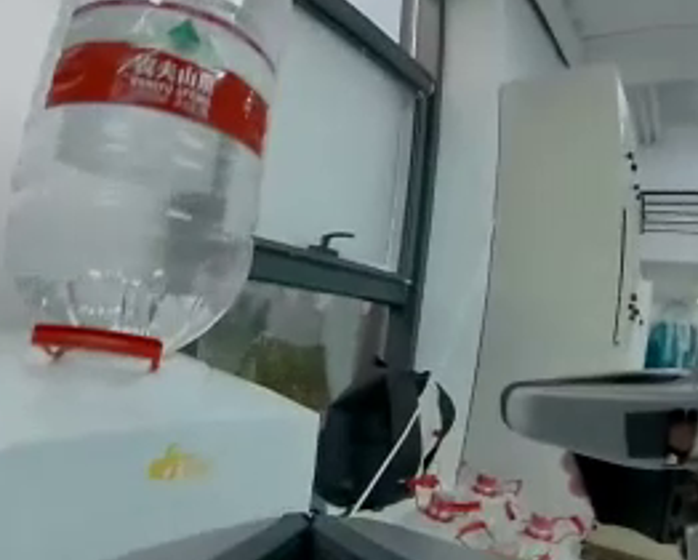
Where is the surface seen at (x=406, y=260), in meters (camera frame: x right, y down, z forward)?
(0.208, -0.074, 1.476)

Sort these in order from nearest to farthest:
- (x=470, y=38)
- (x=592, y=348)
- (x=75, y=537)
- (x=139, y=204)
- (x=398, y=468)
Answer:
(x=75, y=537) < (x=139, y=204) < (x=398, y=468) < (x=592, y=348) < (x=470, y=38)

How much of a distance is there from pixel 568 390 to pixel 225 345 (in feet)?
3.228

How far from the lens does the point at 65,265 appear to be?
0.847 ft

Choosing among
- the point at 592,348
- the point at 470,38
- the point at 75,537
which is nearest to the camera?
the point at 75,537

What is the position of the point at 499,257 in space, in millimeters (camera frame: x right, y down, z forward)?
(498, -80, 1322)

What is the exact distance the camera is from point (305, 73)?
1.120 metres

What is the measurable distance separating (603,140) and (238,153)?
1.265 meters

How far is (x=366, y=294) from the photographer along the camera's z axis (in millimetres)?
1314

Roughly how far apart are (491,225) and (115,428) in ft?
4.387

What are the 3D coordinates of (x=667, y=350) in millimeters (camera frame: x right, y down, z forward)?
(2459, 472, 2698)

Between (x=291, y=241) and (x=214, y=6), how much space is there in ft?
2.714

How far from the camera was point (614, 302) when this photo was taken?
1.085 m

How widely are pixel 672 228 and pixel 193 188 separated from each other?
780.9 centimetres

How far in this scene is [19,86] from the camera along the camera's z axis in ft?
1.948

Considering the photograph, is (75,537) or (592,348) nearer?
(75,537)

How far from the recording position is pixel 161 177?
0.285 meters

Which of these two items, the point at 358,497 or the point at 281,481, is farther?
the point at 358,497

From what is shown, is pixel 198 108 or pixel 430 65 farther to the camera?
pixel 430 65

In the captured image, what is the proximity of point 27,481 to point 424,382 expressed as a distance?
38.51 inches

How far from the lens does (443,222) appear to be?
4.860ft

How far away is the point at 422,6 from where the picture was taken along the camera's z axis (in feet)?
5.395

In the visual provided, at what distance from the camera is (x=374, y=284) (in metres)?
1.337
